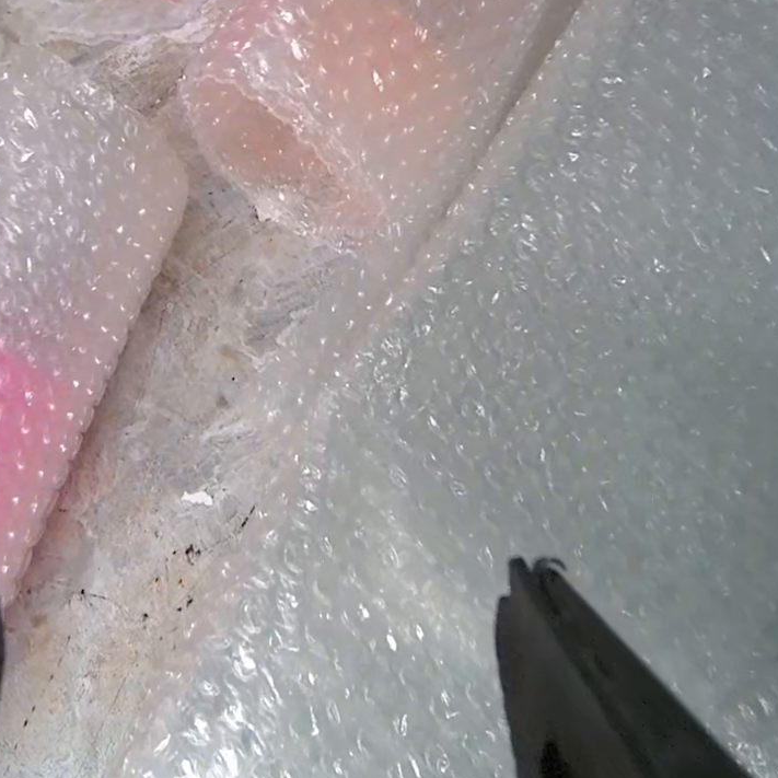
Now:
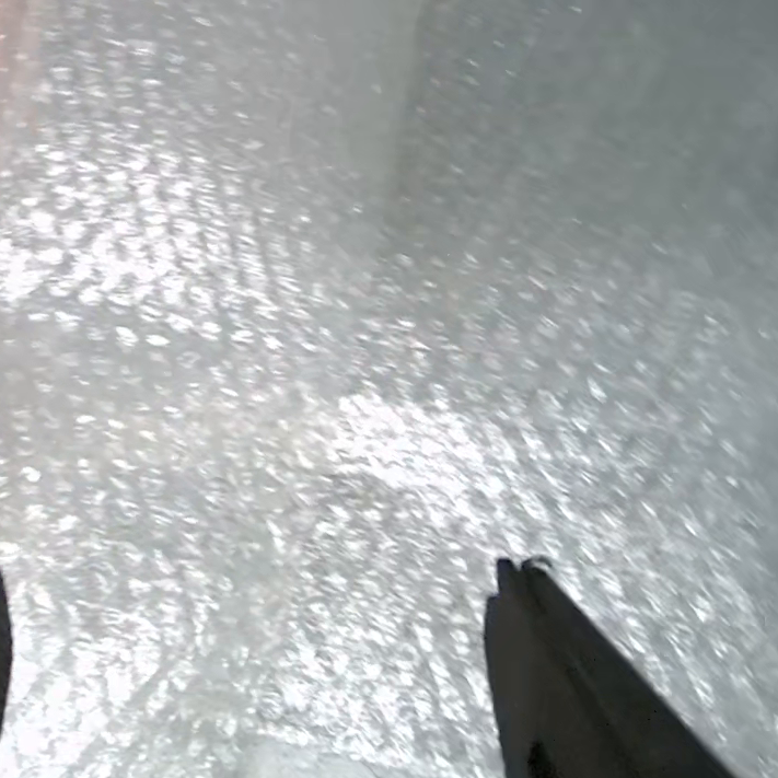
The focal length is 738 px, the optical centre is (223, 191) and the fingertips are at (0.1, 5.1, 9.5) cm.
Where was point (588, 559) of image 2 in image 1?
out of view
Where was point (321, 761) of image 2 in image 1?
out of view
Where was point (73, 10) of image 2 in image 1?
[565, 170]
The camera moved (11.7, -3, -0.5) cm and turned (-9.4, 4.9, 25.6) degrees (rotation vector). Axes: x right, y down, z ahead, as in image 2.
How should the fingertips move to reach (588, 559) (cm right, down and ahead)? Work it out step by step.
Same point in image 1: out of view, so can't triangulate
Estimated depth ≈ 21.0 cm
Right of the camera ≈ 10.4 cm
Down from the camera ≈ 9.8 cm
Offset = (right, down, depth) - fingertips = (10.4, 9.8, 21.0) - (0.1, 5.1, 9.5) = (10.3, 4.7, 11.5) cm
If I closed now, would that point be between the fingertips? no
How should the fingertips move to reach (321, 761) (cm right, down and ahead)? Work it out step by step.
Same point in image 1: out of view, so can't triangulate
Estimated depth ≈ 21.9 cm
Right of the camera ≈ 2.9 cm
Down from the camera ≈ 15.8 cm
Offset = (right, down, depth) - fingertips = (2.9, 15.8, 21.9) - (0.1, 5.1, 9.5) = (2.8, 10.7, 12.4) cm
If I closed now, would that point be between the fingertips? no
